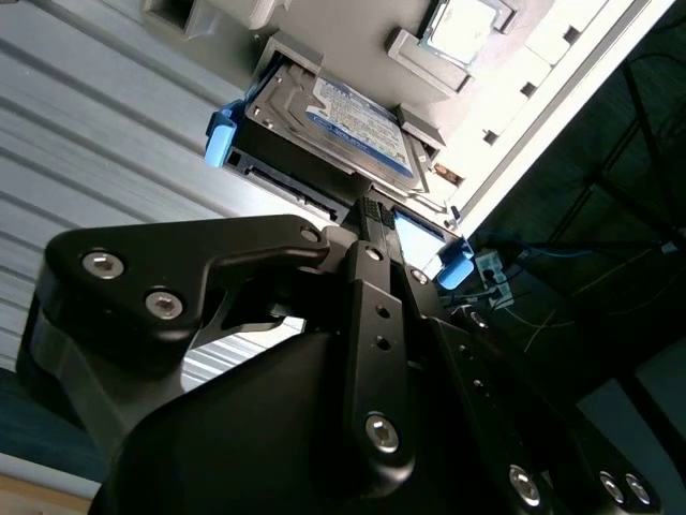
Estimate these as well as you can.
Give me the depth of the spot at <681, 116>.
A: 961.8 centimeters B: 464.2 centimeters C: 108.1 centimeters D: 224.0 centimeters
=> C
Give me the depth of the spot at <279, 46>.
A: 50.6 centimeters B: 24.2 centimeters
=> B
Give me the depth of the spot at <34, 190>.
A: 19.2 centimeters B: 34.0 centimeters C: 10.8 centimeters D: 6.1 centimeters
=> B
Give me the depth of the spot at <675, 97>.
A: 73.2 centimeters B: 105.9 centimeters
=> B
Give me the depth of the spot at <302, 177>.
A: 25.5 centimeters B: 16.7 centimeters
=> B
